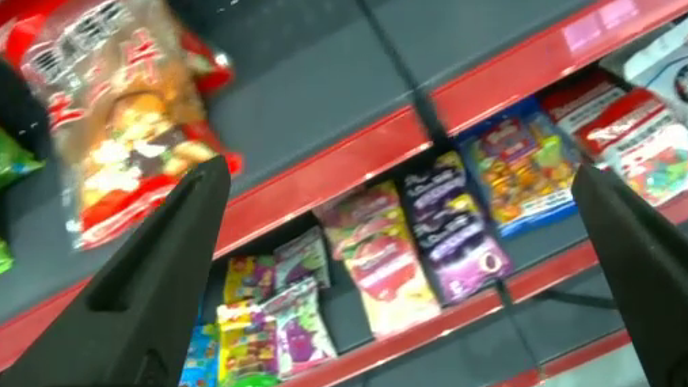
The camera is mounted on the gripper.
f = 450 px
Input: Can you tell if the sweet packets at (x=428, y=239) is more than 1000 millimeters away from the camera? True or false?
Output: False
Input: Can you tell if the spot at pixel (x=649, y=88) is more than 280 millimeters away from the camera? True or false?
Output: True
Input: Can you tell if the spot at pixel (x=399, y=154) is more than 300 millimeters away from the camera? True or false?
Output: True
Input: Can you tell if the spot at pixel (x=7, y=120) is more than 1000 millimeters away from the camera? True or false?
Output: False
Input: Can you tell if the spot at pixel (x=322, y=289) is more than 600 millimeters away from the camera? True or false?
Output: True
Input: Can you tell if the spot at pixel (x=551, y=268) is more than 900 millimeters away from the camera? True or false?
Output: False
